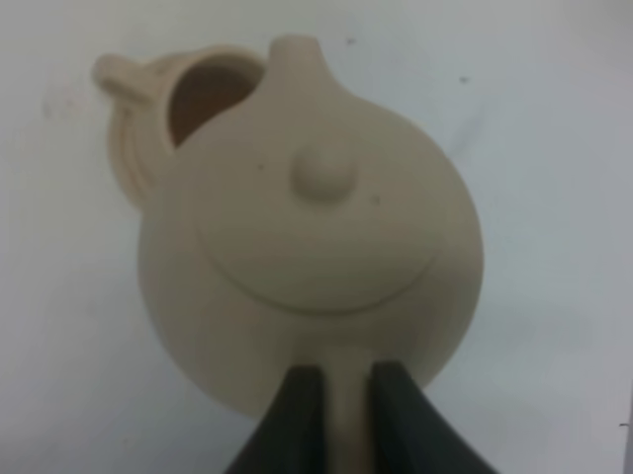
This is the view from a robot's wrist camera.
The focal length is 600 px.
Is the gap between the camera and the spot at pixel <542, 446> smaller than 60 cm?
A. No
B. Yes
B

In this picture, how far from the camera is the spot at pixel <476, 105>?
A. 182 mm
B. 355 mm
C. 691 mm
B

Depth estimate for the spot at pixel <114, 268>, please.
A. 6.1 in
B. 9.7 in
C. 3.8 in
B

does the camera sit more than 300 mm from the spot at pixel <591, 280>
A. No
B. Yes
B

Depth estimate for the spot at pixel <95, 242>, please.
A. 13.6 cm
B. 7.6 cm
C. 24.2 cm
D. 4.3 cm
C

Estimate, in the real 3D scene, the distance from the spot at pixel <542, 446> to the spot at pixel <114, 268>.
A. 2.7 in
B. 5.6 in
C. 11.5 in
C

